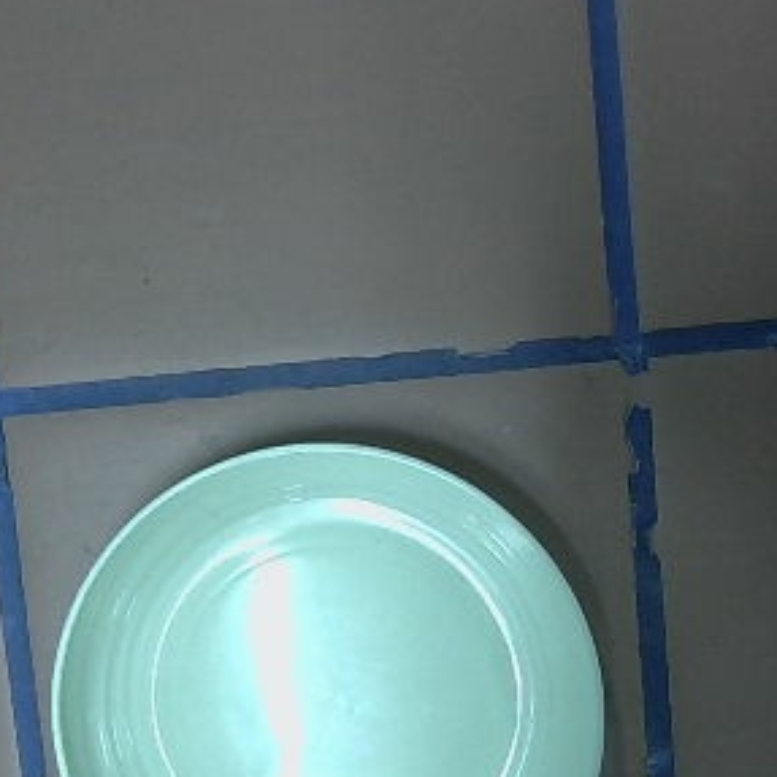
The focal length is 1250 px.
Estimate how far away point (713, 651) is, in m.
0.477
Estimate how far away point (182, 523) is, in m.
0.472
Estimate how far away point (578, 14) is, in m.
0.451
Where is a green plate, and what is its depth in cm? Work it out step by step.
Pixel: (331, 713)
Opposite edges: (52, 714), (602, 714)
Size in pixels = 602 - 52 = 550 px
Real size: about 20.9 cm
Distance from the camera = focal length * real size / size in pixels = 1250 * 20.9 / 550 = 47.5 cm
